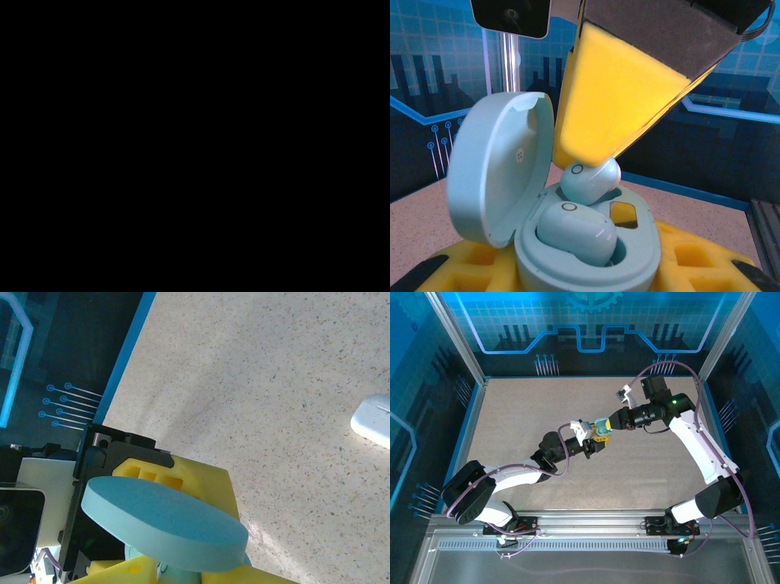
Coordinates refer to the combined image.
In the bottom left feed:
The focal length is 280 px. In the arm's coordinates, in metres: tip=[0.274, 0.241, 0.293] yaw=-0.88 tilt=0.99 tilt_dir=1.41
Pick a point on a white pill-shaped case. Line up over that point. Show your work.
White pill-shaped case: at (379, 420)
Going straight down, the gripper lands at: (179, 567)
Offset right in the image ≈ 0.025 m
Offset up in the image ≈ 0.113 m
Image right, in the arm's axes = (cos(yaw), sin(yaw)) = (cos(-0.88), sin(-0.88)) = (0.637, -0.771)
Image up, in the arm's axes = (-sin(yaw), cos(yaw)) = (0.771, 0.637)
Move = offset right × image right + offset up × image up = 0.025 × (0.637, -0.771) + 0.113 × (0.771, 0.637) = (0.103, 0.053) m
New position = tip + move = (0.274, 0.241) + (0.103, 0.053) = (0.377, 0.294) m
Distance to move = √(0.103² + 0.053²) = 0.116 m
Already lined up (within 0.02 m)? 0.116 ≥ 0.02, so no
